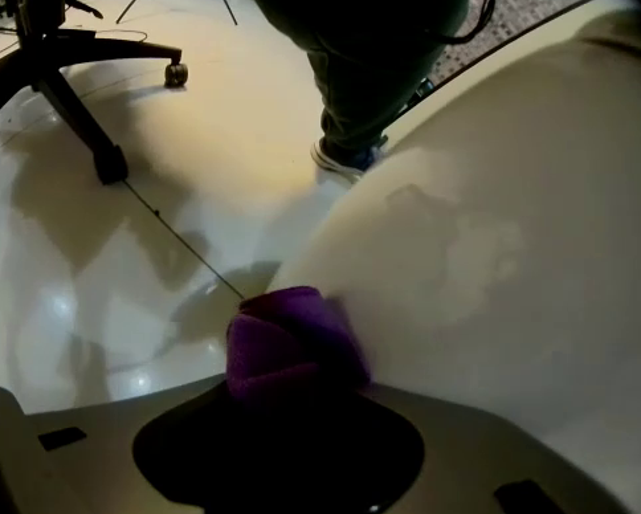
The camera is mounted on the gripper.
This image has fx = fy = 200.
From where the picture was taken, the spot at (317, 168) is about 0.550 metres away.
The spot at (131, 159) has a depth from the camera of 0.247 metres.
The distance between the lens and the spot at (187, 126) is 0.336 metres.
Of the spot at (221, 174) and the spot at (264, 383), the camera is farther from the spot at (221, 174).
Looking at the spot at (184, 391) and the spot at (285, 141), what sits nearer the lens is the spot at (184, 391).
